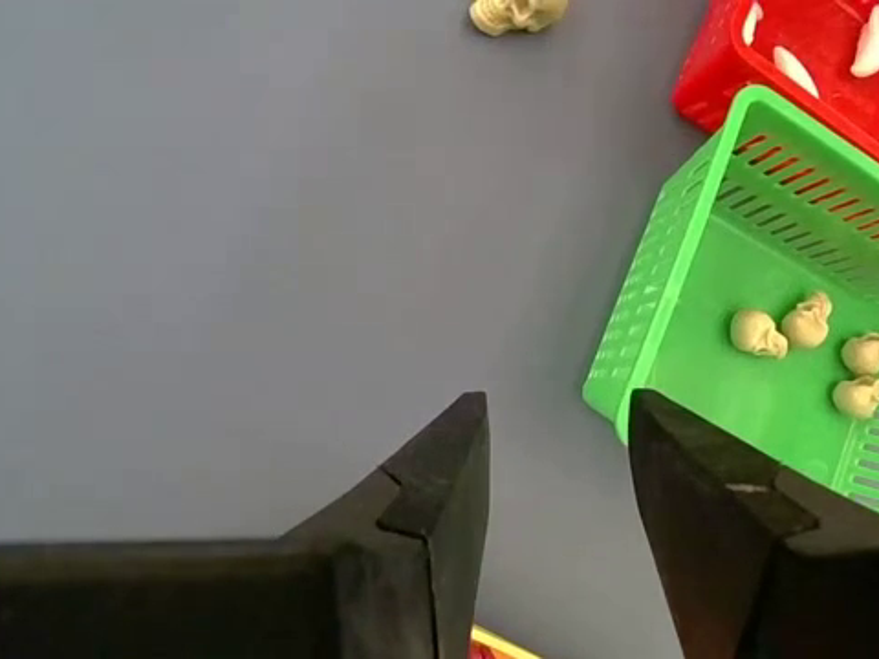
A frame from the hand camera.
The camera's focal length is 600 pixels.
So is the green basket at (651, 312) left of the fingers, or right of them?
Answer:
Right.
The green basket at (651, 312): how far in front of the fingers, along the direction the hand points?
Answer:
6.7 centimetres.
